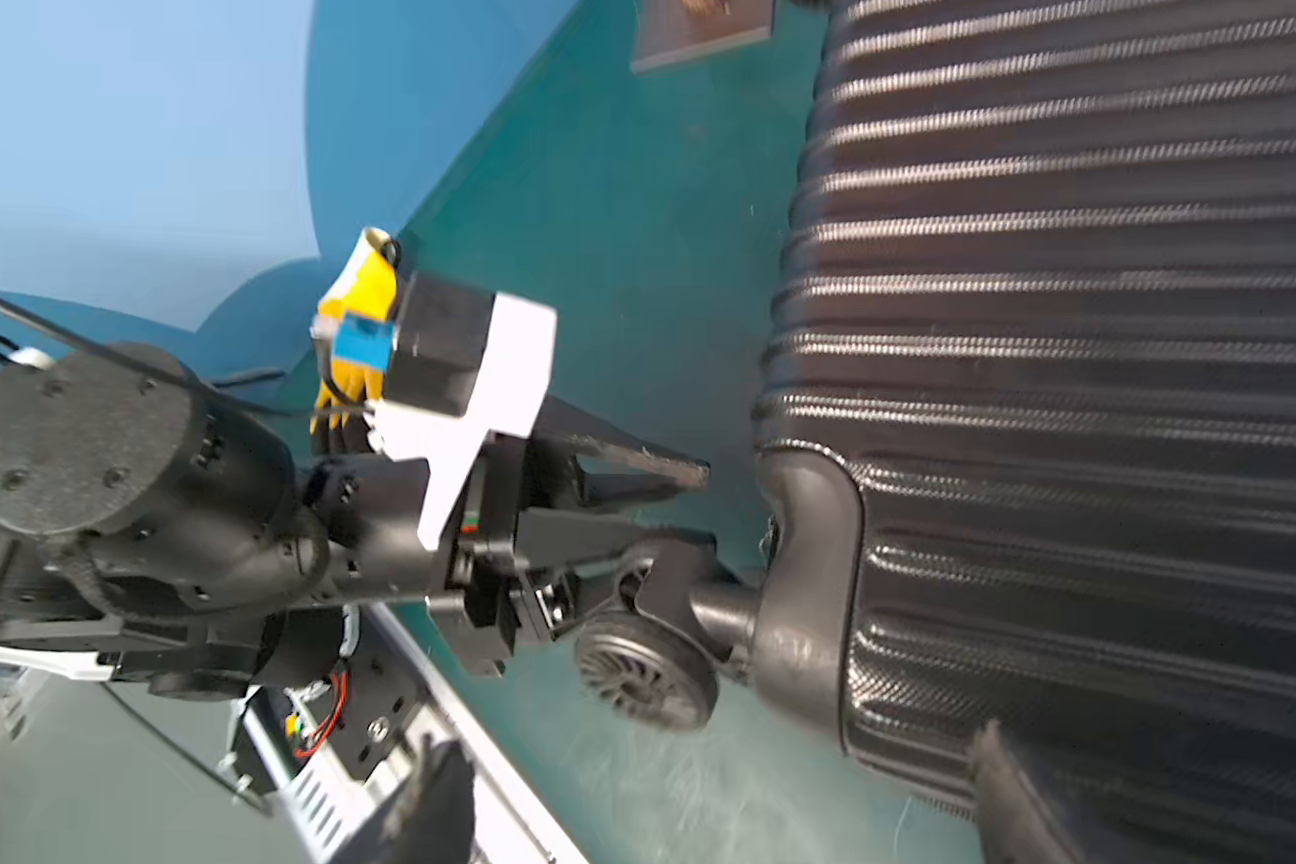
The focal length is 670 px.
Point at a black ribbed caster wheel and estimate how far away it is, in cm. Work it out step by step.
Location: (643, 669)
Endpoints: (579, 634), (711, 711)
Apparent span = sqrt((711 - 579)**2 + (711 - 634)**2) = 153 px
True span ~ 5.2 cm
Distance = focal length * true span / apparent span = 670 * 5.2 / 153 = 22.8 cm
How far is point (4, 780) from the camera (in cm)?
61.1
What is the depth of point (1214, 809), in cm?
14.3
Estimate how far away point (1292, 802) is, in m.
0.14
